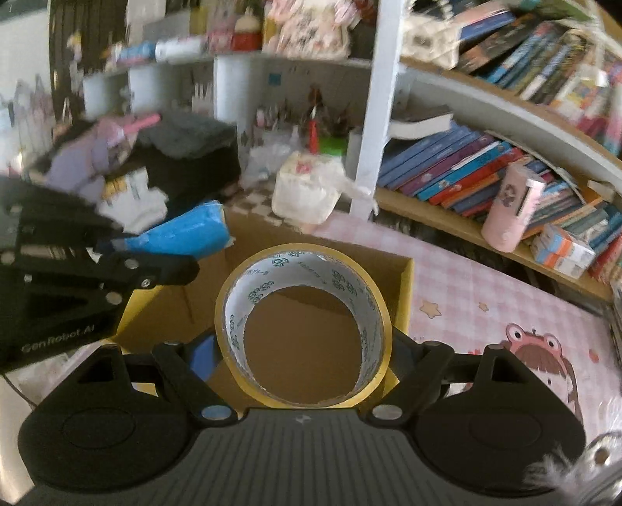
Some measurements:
Q1. The pink checked mat at pixel <486, 296> and the yellow tape roll at pixel <379, 311>: distance?
A1. 43.3cm

Q2. In the actual world, the pink tube at pixel <513, 206> is how far from point <440, 194>?
A2. 17.4cm

Q3. At what distance from the camera does the pink checked mat at pixel <486, 296> appear?
A3. 43.7cm

Q4. Depth reading at the blue packet at pixel <186, 234>?
A4. 14.8cm

Q5. How far away from the viewer does the pink tube at pixel <513, 206> sit?
A5. 42.0cm

Q6. How far does the box at pixel <406, 290> sit from the blue packet at pixel <186, 234>?
A6. 21.1cm

